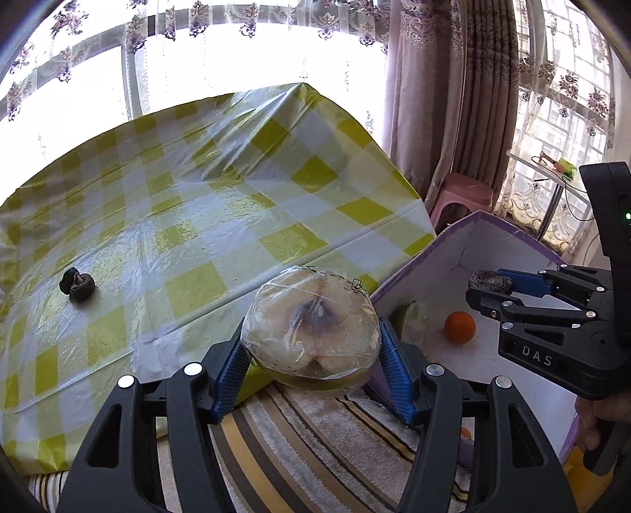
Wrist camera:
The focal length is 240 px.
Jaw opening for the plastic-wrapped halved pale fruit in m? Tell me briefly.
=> Side to side, the width of the plastic-wrapped halved pale fruit is about 0.061 meters.
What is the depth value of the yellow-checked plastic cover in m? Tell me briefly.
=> From the viewpoint of this photo, the yellow-checked plastic cover is 0.340 meters away.
